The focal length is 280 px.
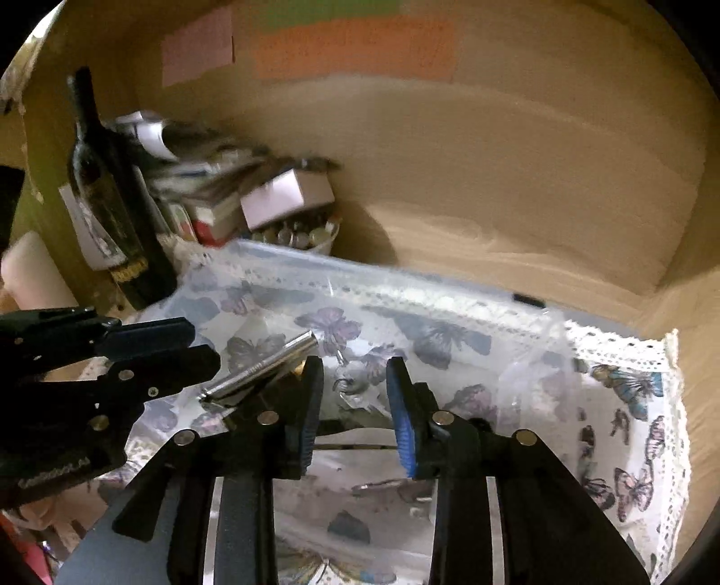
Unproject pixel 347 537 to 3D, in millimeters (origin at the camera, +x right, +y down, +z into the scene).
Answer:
(-3, 141, 119)

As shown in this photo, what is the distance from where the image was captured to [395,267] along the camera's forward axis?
333mm

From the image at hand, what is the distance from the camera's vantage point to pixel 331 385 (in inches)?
7.87

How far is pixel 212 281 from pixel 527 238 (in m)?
0.336

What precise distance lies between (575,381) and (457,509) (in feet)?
0.744

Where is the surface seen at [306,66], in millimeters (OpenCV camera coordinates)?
(-47, -233, 205)

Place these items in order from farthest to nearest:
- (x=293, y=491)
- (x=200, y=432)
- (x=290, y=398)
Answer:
(x=200, y=432), (x=293, y=491), (x=290, y=398)

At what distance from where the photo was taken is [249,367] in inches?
8.09

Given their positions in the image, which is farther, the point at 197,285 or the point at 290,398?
the point at 197,285

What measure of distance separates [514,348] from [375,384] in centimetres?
12.9

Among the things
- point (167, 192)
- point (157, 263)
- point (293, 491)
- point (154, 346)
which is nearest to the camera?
point (154, 346)

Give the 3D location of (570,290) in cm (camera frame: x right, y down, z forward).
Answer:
(25.9, -1.0, 25.7)

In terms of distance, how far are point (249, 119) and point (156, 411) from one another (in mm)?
320

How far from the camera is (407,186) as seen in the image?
0.265 meters

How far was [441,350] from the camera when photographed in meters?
0.219

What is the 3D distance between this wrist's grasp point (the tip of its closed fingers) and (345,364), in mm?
86

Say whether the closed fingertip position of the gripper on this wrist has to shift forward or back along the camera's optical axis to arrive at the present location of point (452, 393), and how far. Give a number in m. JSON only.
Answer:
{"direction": "forward", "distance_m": 0.062}

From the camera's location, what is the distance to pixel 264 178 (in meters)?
0.234

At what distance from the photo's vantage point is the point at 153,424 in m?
0.163

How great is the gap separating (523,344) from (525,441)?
0.188 m

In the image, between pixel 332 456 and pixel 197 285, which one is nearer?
pixel 332 456

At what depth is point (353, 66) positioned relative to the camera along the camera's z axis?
0.637ft

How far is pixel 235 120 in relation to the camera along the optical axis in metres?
0.268

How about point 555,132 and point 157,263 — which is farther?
point 157,263

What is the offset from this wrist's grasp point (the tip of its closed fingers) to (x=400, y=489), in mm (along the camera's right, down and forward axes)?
(28, 82, 12)

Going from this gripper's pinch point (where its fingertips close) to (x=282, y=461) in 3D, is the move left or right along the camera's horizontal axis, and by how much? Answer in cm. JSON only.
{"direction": "left", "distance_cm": 2.1}

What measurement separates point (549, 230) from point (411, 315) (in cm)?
17.6
